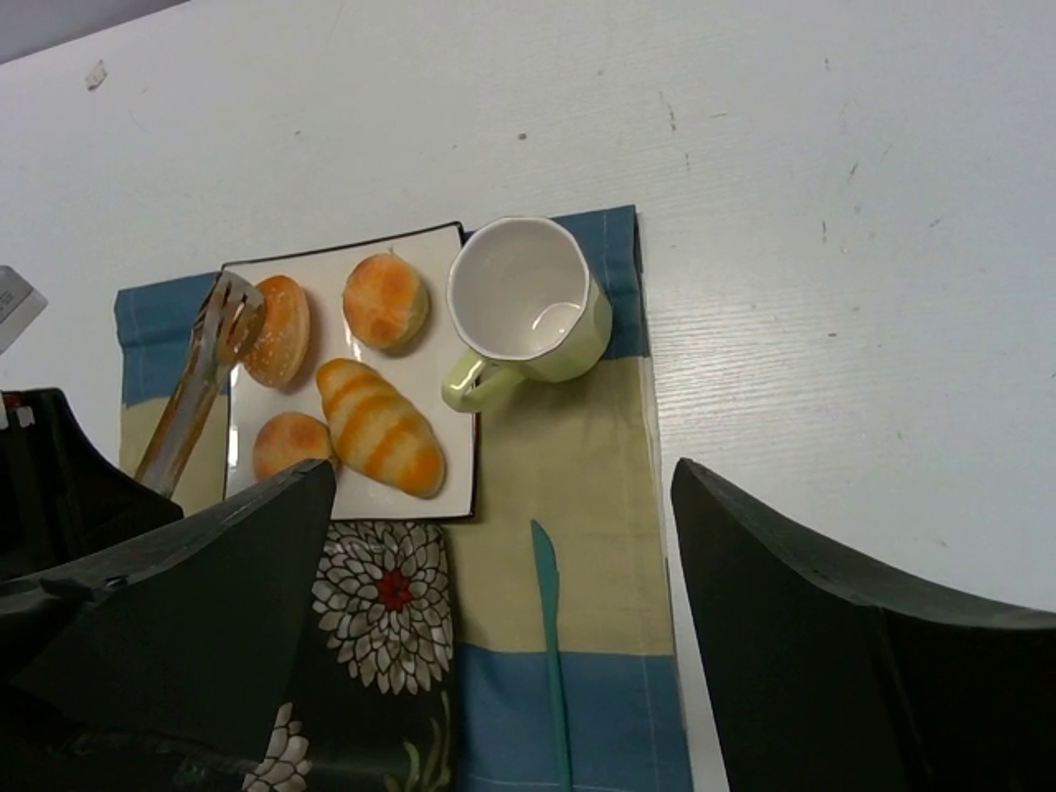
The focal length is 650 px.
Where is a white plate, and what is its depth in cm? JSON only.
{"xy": [431, 251], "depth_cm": 47.1}
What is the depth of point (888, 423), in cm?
38.9
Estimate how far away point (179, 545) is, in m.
0.092
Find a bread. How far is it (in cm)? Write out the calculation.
Pixel: (383, 438)
Opposite edges: (344, 463), (406, 401)
Size in pixels = sqrt((406 - 344)**2 + (463 - 401)**2) = 88 px
Actual size ~ 6.1 cm
Distance from the camera = focal length * actual size / size in pixels = 650 * 6.1 / 88 = 45.1 cm
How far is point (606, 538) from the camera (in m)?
0.427
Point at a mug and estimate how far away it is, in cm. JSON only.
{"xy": [530, 309], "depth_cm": 43.9}
